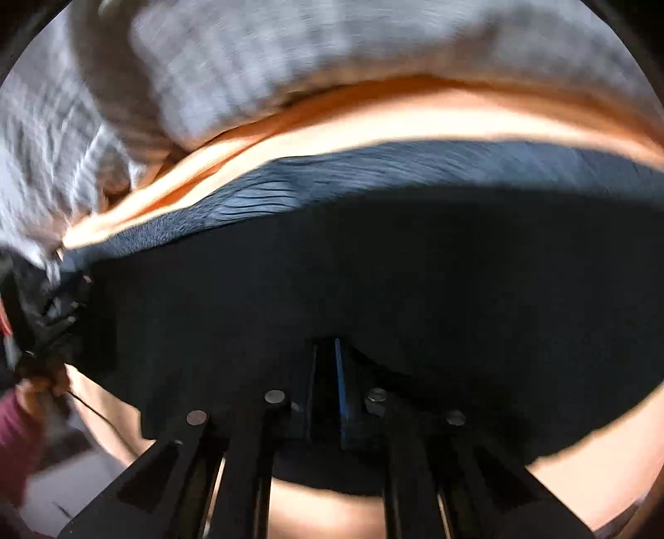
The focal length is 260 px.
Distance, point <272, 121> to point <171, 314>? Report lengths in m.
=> around 0.174 m
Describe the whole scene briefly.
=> A black gripper reaches in from the bottom towards a large piece of black fabric. Behind the black fabric are layers of dark blue-grey, peach-orange and grey checked fabric. At the left edge, a person's hand and dark pink sleeve are partly visible.
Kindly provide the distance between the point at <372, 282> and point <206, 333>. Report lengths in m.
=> around 0.124 m
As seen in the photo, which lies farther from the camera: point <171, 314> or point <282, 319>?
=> point <171, 314>
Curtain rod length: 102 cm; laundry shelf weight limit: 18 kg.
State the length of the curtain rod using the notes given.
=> The curtain rod is 102 cm long.
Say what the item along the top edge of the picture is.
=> It is a piece of light grey fabric with a faint checked pattern.
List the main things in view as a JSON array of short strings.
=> ["grey checked fabric", "peach-orange fabric", "dark blue-grey textured fabric", "black fabric", "black gripper", "person's hand", "dark pink sleeve"]
